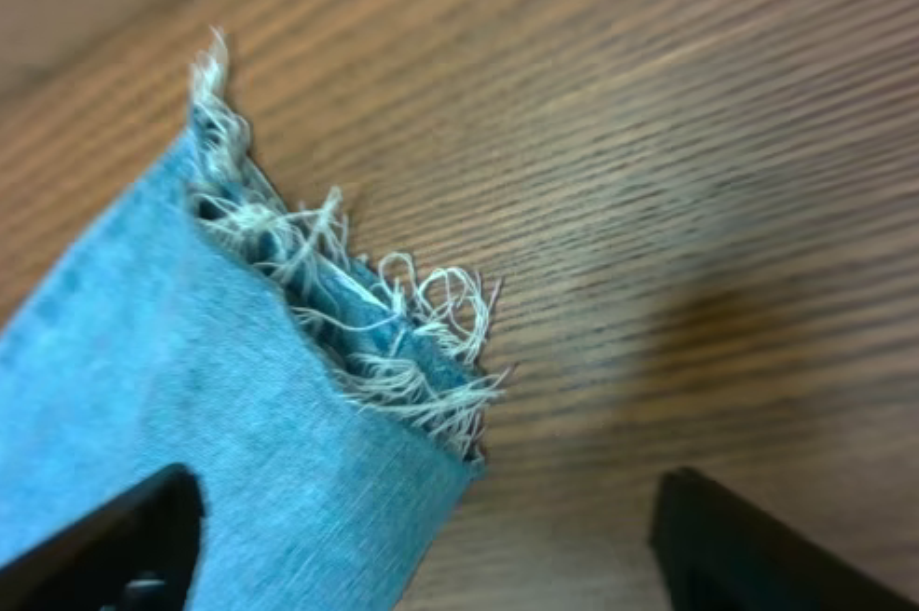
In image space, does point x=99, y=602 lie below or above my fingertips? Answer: In the image, point x=99, y=602 is below the fingertips.
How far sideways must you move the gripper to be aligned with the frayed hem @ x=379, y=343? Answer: Probably 0.013 meters left.
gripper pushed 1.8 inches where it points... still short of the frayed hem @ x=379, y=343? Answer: yes
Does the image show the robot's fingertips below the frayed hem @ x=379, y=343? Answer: Yes.
